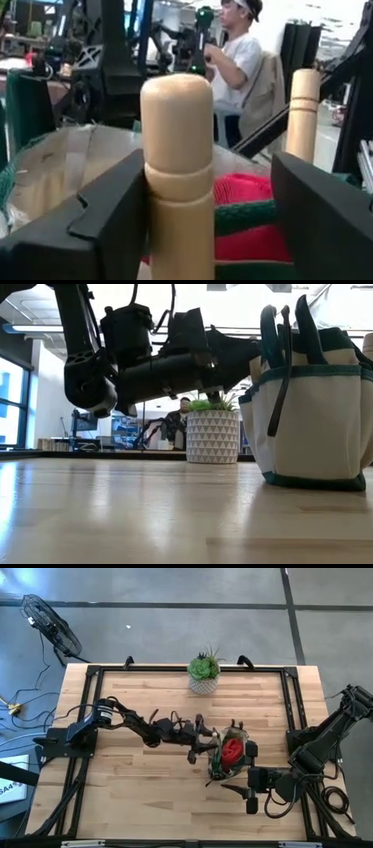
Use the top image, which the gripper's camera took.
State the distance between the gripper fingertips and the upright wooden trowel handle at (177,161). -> I'd put it at 2.8 cm.
